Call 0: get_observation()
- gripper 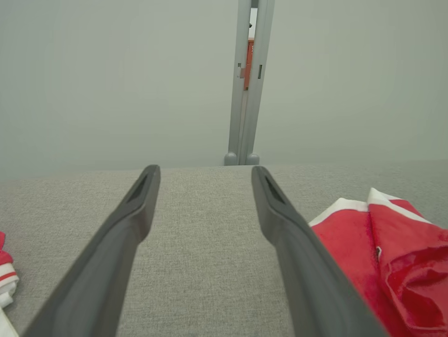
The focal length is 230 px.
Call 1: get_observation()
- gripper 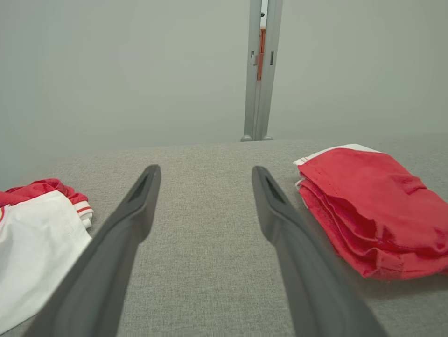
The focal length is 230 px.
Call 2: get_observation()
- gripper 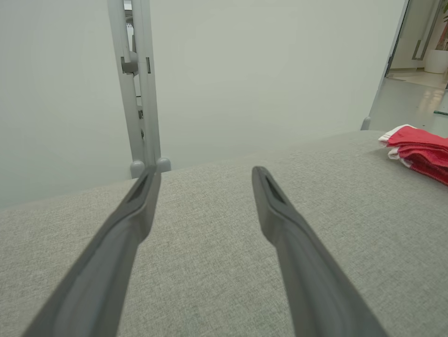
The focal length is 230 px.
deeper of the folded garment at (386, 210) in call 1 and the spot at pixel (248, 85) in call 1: spot at pixel (248, 85) in call 1
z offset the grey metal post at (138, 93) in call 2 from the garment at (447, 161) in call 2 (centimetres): 20
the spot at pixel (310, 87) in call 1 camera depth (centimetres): 71
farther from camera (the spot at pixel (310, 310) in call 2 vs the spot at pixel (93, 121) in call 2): spot at pixel (93, 121) in call 2
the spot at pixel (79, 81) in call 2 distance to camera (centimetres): 45
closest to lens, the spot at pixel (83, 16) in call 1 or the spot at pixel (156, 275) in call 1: spot at pixel (156, 275) in call 1
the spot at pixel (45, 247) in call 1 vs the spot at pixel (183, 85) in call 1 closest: spot at pixel (45, 247) in call 1
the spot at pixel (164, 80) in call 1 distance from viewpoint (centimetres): 66
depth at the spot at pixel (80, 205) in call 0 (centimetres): 28
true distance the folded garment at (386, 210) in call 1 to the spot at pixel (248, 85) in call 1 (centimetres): 57
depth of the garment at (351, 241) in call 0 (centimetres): 20
